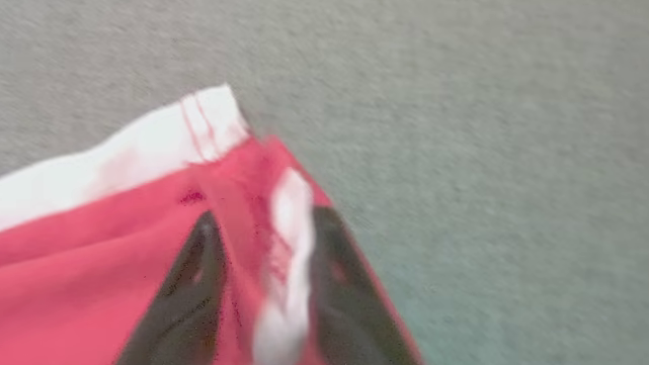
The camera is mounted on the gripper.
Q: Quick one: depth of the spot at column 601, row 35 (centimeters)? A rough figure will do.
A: 19
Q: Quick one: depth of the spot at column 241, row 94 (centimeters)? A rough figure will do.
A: 17
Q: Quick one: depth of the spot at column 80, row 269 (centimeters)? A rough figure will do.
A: 13
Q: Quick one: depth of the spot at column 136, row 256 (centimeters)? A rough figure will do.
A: 13
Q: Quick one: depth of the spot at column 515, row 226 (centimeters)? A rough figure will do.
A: 16
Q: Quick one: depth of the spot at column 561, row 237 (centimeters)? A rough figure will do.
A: 16
